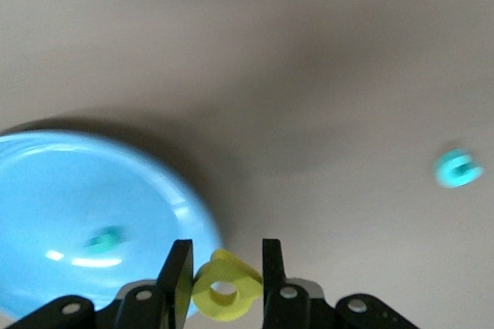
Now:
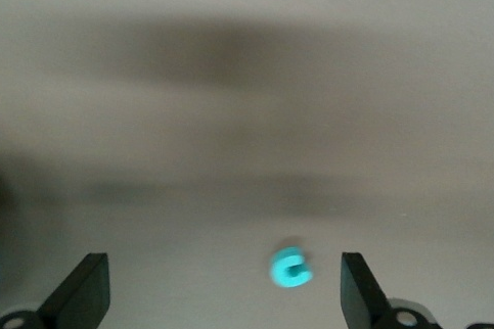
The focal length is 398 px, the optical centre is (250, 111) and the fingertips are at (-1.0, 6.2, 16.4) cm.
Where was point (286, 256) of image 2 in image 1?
[450, 160]
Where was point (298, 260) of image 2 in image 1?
[462, 160]
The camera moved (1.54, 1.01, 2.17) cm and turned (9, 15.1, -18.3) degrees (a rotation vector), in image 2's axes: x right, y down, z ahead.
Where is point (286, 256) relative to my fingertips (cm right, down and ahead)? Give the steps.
Same point in image 1: (450, 160)
Lens distortion: small, but the shift is too small to rely on once the turn is undone
Depth ≈ 23.9 cm
Right of the camera = (x - centre x) * depth / focal length = (286 - 250) * 23.9 / 398 = 2.2 cm
Down from the camera = (y - centre y) * depth / focal length = (256 - 111) * 23.9 / 398 = 8.7 cm
From the fingertips = (right, down, depth) - fingertips = (2.2, 8.7, 23.9) - (-1.0, 6.2, 16.4) = (3.2, 2.5, 7.5) cm
Would closing now pinch that exact spot? no
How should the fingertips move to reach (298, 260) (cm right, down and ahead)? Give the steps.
Same point in image 1: (462, 160)
Lens distortion: small, but the shift is too small to rely on once the turn is undone
Depth ≈ 24.0 cm
Right of the camera = (x - centre x) * depth / focal length = (298 - 250) * 24.0 / 398 = 2.9 cm
Down from the camera = (y - centre y) * depth / focal length = (260 - 111) * 24.0 / 398 = 9.0 cm
From the fingertips = (right, down, depth) - fingertips = (2.9, 9.0, 24.0) - (-1.0, 6.2, 16.4) = (3.9, 2.8, 7.6) cm
Would closing now pinch that exact spot? no
